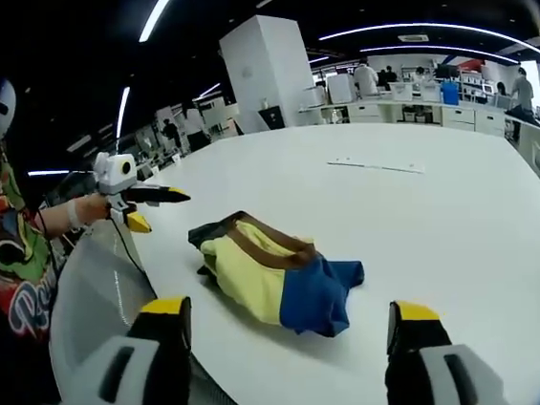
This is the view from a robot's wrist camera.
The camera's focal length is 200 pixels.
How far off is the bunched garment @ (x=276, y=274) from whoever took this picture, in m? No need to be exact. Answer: 0.23
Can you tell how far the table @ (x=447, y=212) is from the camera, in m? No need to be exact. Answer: 0.26
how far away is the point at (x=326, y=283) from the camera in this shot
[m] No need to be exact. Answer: 0.19
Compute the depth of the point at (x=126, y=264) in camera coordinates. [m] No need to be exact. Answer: 0.36
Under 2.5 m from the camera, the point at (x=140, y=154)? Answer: No
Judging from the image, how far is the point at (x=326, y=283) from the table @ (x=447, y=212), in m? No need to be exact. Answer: 0.28
